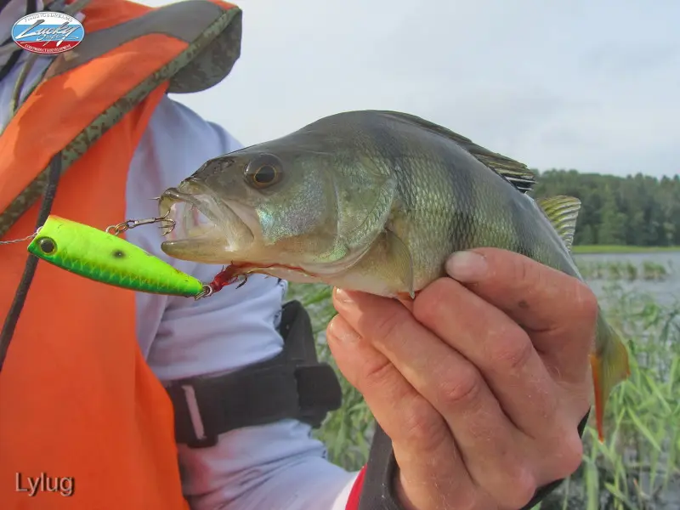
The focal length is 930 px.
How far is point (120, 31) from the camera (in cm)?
53.7
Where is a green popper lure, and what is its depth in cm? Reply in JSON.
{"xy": [110, 259], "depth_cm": 30.2}
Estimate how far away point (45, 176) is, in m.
0.46
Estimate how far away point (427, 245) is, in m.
0.35
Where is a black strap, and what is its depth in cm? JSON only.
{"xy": [258, 389], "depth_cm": 51.4}
